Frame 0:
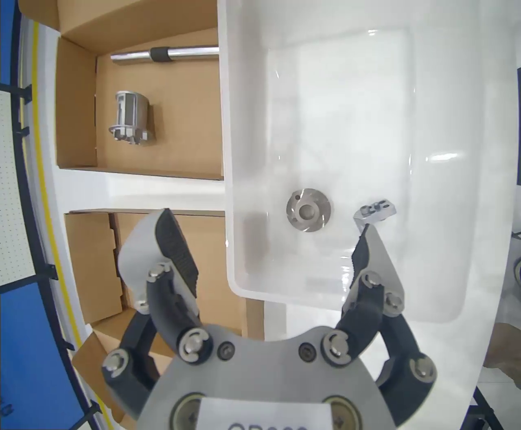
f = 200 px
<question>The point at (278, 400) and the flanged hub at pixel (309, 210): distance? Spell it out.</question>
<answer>Twenty centimetres.</answer>
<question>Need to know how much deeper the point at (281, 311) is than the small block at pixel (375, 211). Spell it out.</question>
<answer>Six centimetres.</answer>
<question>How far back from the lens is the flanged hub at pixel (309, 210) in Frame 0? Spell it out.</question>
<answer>Twenty-three centimetres.</answer>
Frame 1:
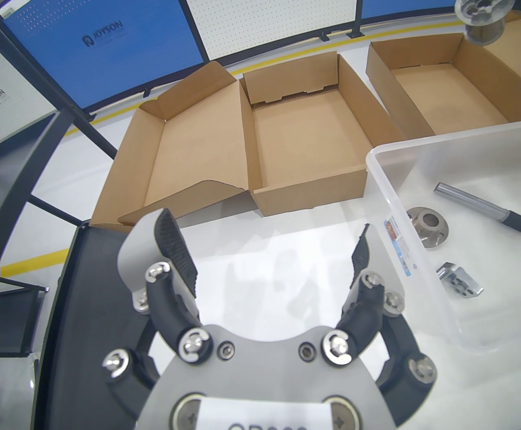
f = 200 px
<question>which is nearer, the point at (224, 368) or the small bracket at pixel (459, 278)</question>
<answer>The point at (224, 368).</answer>
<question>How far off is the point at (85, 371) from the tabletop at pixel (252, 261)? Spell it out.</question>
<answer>Forty-nine centimetres.</answer>
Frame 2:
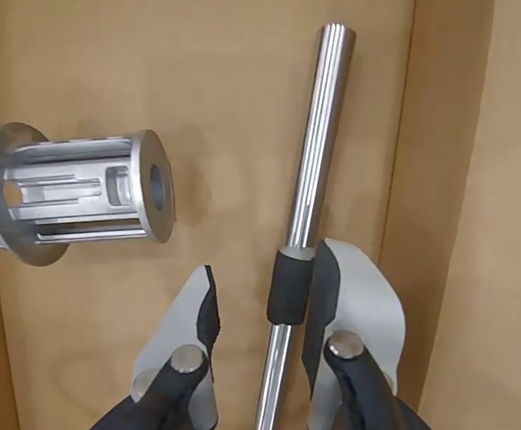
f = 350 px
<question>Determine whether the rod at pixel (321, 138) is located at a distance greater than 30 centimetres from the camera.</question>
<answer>No.</answer>
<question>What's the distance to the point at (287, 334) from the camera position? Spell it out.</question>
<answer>Sixteen centimetres.</answer>
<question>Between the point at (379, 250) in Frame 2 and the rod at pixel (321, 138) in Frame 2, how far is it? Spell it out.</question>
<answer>Six centimetres.</answer>
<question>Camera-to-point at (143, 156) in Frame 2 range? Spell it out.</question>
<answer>Thirteen centimetres.</answer>
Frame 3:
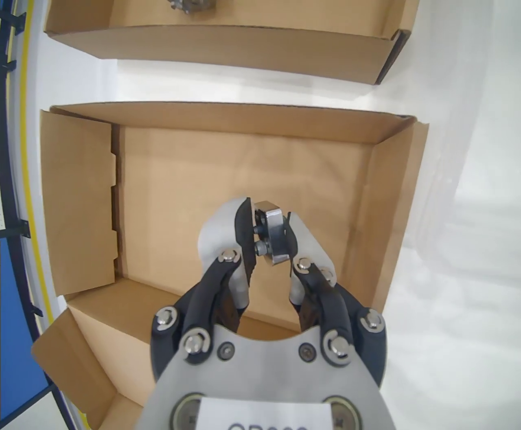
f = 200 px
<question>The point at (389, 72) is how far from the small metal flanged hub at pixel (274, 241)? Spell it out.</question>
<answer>Seventeen centimetres.</answer>
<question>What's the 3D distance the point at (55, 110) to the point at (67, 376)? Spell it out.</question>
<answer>Twenty-nine centimetres.</answer>
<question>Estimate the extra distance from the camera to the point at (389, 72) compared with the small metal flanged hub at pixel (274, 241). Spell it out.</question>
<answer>Three centimetres.</answer>
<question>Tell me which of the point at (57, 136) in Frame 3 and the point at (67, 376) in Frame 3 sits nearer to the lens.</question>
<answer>The point at (57, 136) in Frame 3.</answer>
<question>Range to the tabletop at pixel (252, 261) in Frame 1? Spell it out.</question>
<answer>Twenty-seven centimetres.</answer>
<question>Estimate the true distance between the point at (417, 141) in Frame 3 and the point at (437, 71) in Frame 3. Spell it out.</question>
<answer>Ten centimetres.</answer>
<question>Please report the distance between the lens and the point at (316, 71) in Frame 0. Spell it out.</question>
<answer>Twenty-two centimetres.</answer>
